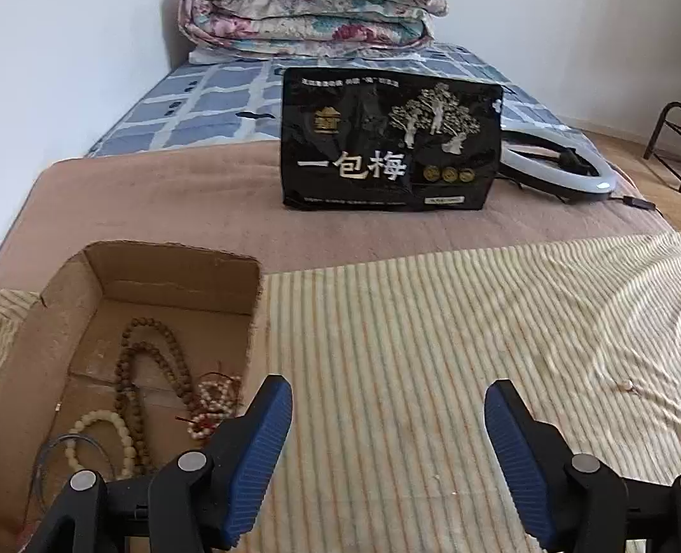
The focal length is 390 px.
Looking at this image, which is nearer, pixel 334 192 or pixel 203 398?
pixel 203 398

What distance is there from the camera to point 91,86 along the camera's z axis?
568 mm

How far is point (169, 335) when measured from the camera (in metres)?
0.279

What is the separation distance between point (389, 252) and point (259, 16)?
2.933ft

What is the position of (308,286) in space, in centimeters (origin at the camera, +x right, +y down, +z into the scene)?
(-2.7, 0.9, 33.8)

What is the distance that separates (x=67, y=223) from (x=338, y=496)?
1.405ft

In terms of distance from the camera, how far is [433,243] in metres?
0.391

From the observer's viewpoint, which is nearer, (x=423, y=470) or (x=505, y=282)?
(x=423, y=470)

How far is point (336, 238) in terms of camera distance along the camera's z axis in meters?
0.390

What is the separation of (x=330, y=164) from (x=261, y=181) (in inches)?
4.60

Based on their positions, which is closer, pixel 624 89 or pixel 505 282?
pixel 505 282

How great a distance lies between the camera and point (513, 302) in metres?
0.330

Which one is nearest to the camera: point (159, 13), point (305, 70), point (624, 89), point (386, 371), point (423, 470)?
point (423, 470)

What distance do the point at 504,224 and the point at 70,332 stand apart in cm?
45.2

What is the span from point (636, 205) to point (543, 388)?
16.85 inches

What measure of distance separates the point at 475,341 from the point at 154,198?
39.0 cm

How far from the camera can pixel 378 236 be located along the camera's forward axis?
394 millimetres

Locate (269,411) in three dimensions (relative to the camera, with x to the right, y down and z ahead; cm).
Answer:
(-1.9, 3.6, 9.9)

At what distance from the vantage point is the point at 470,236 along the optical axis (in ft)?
1.322

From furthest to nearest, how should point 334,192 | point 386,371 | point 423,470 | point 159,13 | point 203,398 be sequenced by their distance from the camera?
point 159,13, point 334,192, point 386,371, point 203,398, point 423,470

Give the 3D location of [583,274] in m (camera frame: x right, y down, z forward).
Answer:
(0.257, -0.004, 0.360)

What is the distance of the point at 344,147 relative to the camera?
1.261ft

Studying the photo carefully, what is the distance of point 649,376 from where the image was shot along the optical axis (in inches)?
10.55
